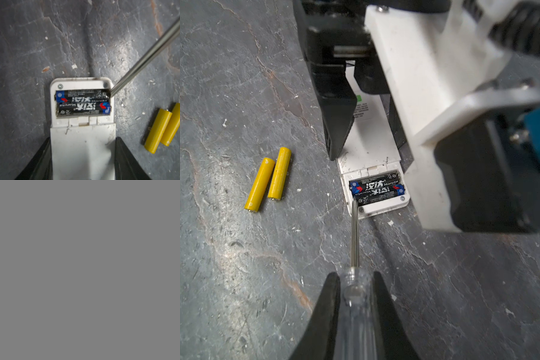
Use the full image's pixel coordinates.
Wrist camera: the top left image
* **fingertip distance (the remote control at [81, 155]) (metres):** 0.01
